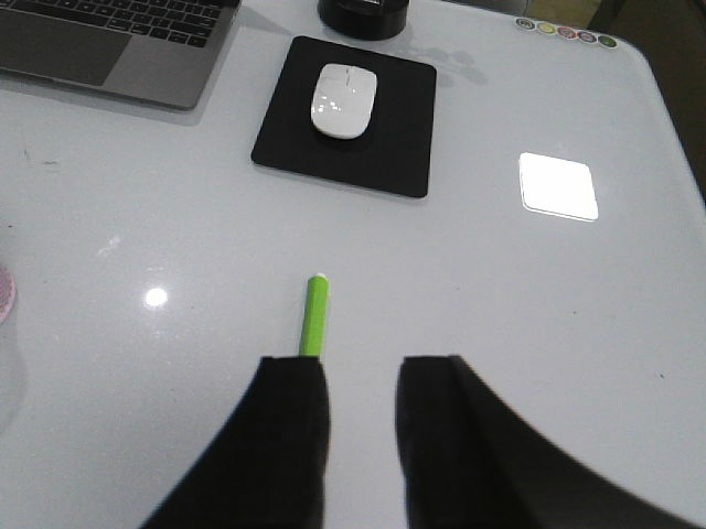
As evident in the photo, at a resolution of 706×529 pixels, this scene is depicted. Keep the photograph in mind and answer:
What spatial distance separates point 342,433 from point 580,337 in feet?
0.681

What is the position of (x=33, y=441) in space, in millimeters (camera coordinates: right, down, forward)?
(-187, 112, 324)

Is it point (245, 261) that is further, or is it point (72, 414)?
point (245, 261)

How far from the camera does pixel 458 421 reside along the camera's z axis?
0.092 meters

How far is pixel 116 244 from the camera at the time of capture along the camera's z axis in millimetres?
413

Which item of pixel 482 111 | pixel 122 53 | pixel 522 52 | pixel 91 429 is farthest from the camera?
pixel 522 52

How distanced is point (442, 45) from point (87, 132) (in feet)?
1.321

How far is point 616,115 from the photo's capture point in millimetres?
616

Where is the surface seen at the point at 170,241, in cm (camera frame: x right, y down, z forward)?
(-13.9, -0.8, 42.2)

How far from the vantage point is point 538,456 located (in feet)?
0.257

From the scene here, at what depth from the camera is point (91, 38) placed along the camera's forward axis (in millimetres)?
535

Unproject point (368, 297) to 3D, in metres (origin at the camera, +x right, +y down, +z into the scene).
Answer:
(0.015, 0.035, 0.422)

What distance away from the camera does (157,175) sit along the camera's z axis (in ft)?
1.505

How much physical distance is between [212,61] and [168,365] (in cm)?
32.2

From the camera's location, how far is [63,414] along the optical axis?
0.336 m

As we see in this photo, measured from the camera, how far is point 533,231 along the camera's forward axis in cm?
49.0

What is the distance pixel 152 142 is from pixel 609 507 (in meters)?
0.478

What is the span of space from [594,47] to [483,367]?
0.500 metres

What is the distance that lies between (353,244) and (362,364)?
0.351 feet

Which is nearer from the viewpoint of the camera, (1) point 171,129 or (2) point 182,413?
(2) point 182,413

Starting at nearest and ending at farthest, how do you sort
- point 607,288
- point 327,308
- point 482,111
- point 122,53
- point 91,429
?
point 91,429 → point 327,308 → point 607,288 → point 122,53 → point 482,111

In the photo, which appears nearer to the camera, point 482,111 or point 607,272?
point 607,272

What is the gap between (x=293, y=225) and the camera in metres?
0.451
